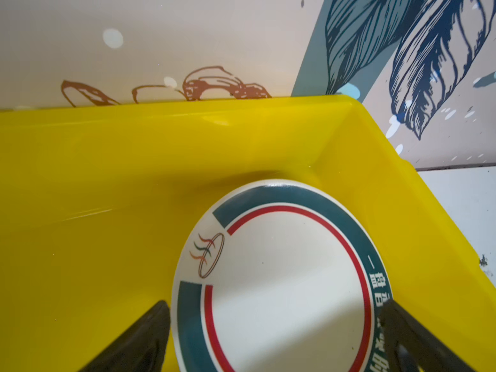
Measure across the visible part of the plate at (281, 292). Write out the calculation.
Real size ≈ 17.9 cm
Opposite edges: (174, 281), (389, 281)
Size in pixels = 389 - 174 = 215 px
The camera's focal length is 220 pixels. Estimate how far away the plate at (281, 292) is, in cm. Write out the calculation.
Depth = focal length * real size / size in pixels = 220 * 17.9 / 215 = 18.3 cm
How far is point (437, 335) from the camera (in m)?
0.173
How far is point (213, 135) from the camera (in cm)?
16.5
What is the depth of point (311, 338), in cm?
16.2
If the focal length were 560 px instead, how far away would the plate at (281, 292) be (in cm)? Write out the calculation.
Depth = focal length * real size / size in pixels = 560 * 17.9 / 215 = 46.6 cm
